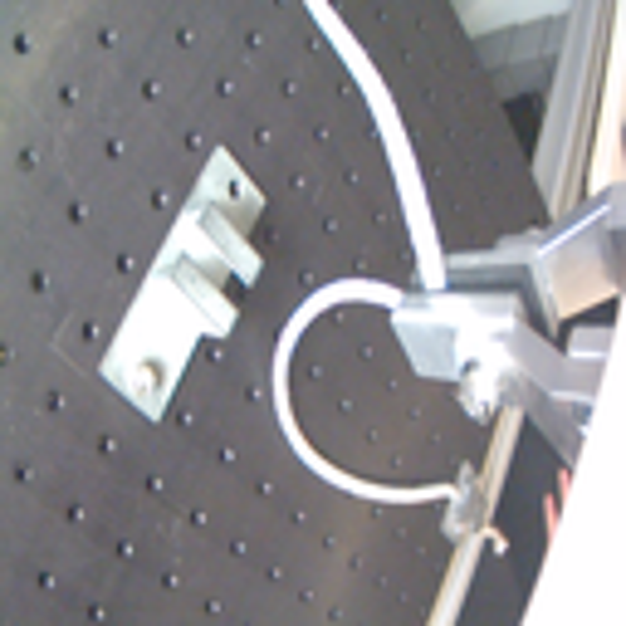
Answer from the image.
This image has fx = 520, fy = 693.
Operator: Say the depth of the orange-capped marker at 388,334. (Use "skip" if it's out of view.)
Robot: skip
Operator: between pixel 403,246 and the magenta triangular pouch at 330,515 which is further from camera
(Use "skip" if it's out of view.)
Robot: skip
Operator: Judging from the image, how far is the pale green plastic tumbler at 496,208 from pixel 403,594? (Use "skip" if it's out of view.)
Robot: skip
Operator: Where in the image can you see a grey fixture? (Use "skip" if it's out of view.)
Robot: 183,271
